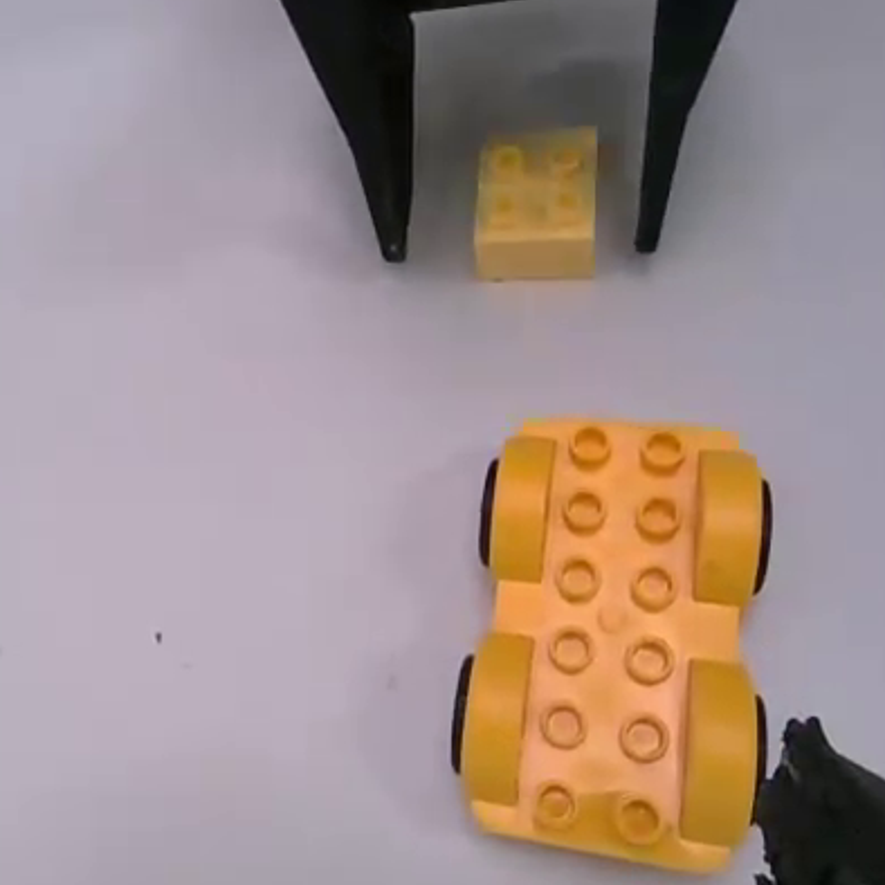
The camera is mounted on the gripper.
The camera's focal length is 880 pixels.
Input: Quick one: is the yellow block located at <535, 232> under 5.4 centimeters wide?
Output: yes
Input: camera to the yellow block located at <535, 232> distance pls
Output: 23.3 centimeters
